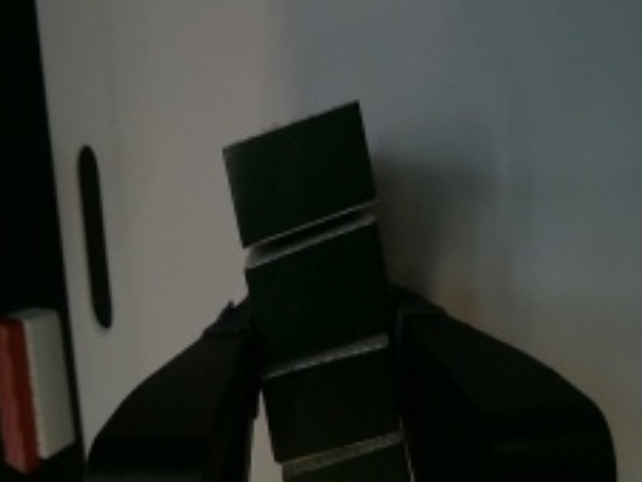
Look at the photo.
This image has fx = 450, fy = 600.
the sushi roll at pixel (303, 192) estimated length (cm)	3.5
